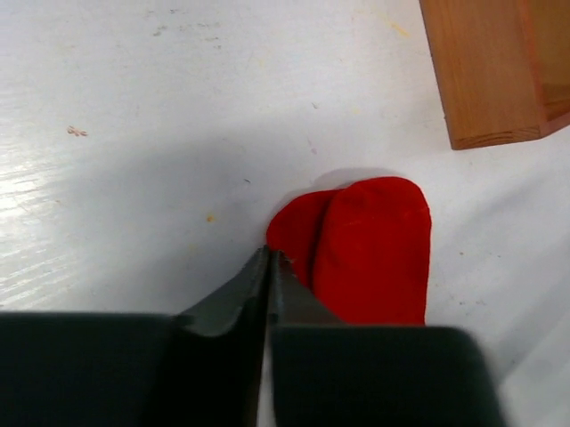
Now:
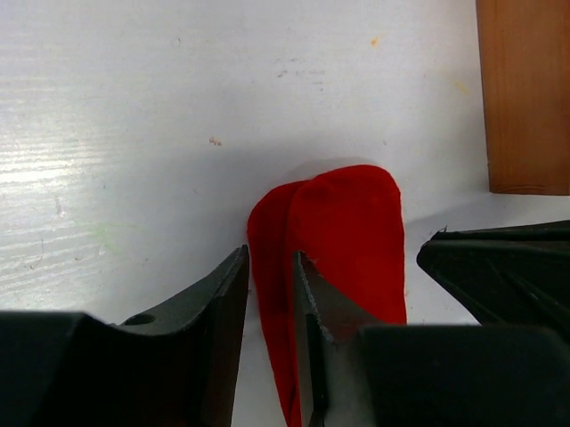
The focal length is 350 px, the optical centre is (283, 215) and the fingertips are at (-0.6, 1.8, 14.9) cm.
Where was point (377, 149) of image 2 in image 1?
[306, 114]
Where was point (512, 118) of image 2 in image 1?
[464, 57]
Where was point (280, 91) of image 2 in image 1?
[161, 54]
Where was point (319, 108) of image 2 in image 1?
[220, 71]
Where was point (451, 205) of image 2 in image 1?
[409, 171]
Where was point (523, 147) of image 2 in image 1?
[481, 89]
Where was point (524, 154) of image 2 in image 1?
[484, 97]
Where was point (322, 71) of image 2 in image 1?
[216, 23]
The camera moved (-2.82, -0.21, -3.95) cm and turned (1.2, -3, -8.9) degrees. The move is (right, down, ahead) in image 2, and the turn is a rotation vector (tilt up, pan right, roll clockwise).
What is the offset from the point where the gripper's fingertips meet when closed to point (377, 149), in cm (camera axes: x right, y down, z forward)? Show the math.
Same point in image 1: (306, 114)
Lens distortion: small
With the camera's turn undone = (306, 114) rotated by (-1.2, 3, 8.9) degrees = (339, 127)
Shift in x = 339 − 377 = -38 px
Pixels from centre = 339 − 283 = 56 px
Depth = (focal length × move right − pixels from centre × move ahead) ÷ shift = (350 × (-2.82) − 56 × (-3.95)) ÷ (-38) = (-987 − (-221.2)) ÷ (-38) = -765.8 ÷ (-38) = 20.2 cm
Right of the camera = (x − centre x) × depth ÷ focal length = (377 − 283) × 20.2 ÷ 350 = 5.4 cm
Down from the camera = (y − centre y) × depth ÷ focal length = (149 − 215) × 20.2 ÷ 350 = -3.8 cm
From the fingertips = (right, down, depth) − fingertips = (5.4, -3.8, 20.2) − (-0.6, 1.8, 14.9) = (6.0, -5.6, 5.3) cm
Would closing now pinch that exact spot? no
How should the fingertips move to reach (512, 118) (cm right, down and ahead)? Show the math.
Same point in image 1: (464, 57)
Lens distortion: small
With the camera's turn undone = (464, 57) rotated by (-1.2, 3, 8.9) degrees = (509, 93)
Shift in y = 93 − 118 = -25 px
Pixels from centre = 93 − 215 = -122 px
Depth = (focal length × move down − pixels from centre × move ahead) ÷ shift = (350 × (-0.21) − (-122) × (-3.95)) ÷ (-25) = (-73.5 − 481.9) ÷ (-25) = -555.4 ÷ (-25) = 22.2 cm
Right of the camera ≈ 14.7 cm
Down from the camera ≈ -6.3 cm
From the fingertips = (right, down, depth) − fingertips = (14.7, -6.3, 22.2) − (-0.6, 1.8, 14.9) = (15.3, -8.1, 7.3) cm
Would closing now pinch that exact spot? no
